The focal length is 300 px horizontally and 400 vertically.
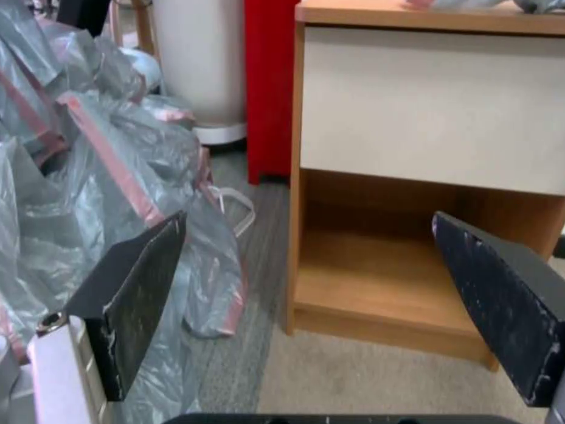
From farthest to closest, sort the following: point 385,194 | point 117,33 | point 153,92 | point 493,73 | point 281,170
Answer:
1. point 117,33
2. point 153,92
3. point 281,170
4. point 385,194
5. point 493,73

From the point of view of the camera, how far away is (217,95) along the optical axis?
1.008m

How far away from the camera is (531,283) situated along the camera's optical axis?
0.077 m

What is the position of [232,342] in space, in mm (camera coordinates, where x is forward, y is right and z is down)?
(569, -97, 186)

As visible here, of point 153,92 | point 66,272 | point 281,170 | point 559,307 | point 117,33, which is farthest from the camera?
point 117,33

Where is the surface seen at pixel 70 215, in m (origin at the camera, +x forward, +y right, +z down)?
(0.486, -0.350, 0.005)

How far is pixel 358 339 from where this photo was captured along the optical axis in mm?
572

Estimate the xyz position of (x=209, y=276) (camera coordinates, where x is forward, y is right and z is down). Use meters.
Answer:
(0.615, -0.151, 0.100)

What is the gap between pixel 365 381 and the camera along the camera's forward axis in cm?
52.0

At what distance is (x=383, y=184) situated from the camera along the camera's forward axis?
0.747m

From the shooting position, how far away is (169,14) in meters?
0.913

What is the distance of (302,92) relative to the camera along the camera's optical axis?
0.390m

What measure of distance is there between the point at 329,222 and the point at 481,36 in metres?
0.437

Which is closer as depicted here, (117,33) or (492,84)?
(492,84)

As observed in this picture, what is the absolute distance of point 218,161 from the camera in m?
1.067

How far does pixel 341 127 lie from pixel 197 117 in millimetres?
765

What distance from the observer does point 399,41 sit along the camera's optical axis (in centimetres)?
34.7

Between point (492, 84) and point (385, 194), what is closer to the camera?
point (492, 84)

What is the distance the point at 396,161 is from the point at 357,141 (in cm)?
5.8

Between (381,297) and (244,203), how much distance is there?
467mm

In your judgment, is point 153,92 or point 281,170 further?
point 153,92

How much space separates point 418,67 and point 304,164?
17.0cm
